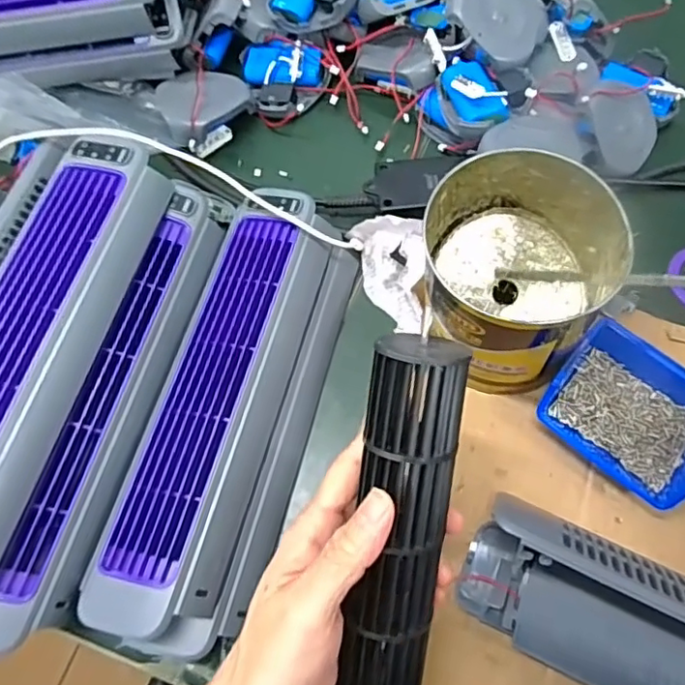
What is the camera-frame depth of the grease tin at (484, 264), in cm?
40.2
